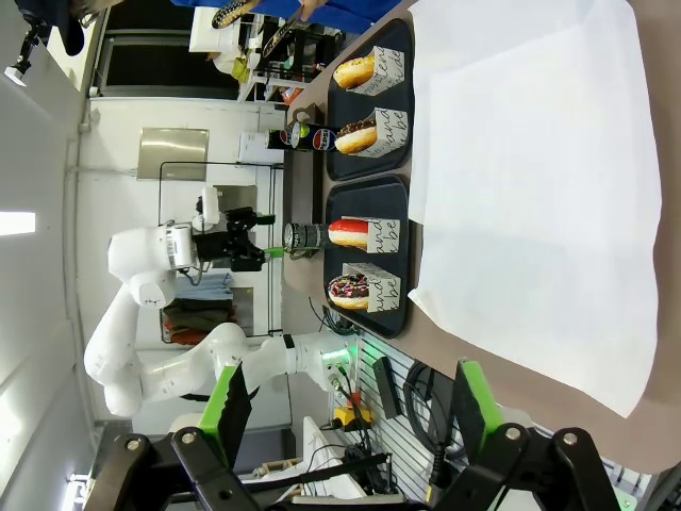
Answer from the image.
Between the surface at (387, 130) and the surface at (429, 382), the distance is 50 cm.
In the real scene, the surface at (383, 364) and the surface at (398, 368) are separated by 6 cm, point to point.
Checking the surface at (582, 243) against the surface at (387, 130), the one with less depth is the surface at (582, 243).
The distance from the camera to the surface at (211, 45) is 219 cm.
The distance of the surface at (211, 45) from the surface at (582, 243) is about 262 cm.
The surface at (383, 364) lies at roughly 94 cm from the camera.
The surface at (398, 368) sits 88 cm from the camera.
